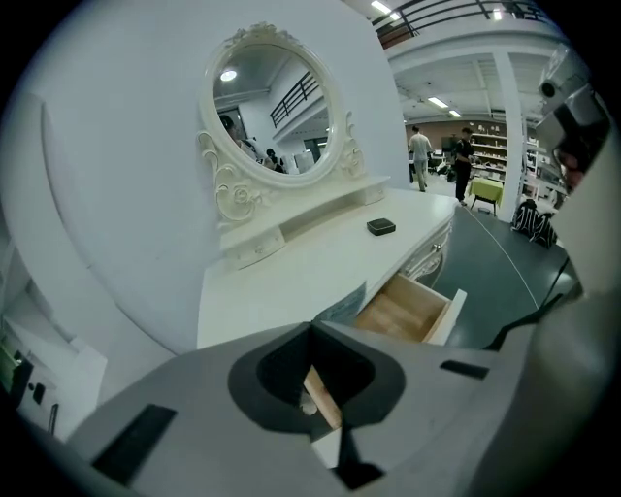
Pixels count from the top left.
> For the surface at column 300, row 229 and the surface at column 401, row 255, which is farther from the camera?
surface at column 300, row 229
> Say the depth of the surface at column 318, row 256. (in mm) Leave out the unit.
381
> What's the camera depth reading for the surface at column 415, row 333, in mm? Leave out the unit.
266
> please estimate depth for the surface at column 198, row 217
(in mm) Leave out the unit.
435
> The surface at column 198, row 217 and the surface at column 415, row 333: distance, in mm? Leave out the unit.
718
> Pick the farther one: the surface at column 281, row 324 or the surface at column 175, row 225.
surface at column 175, row 225
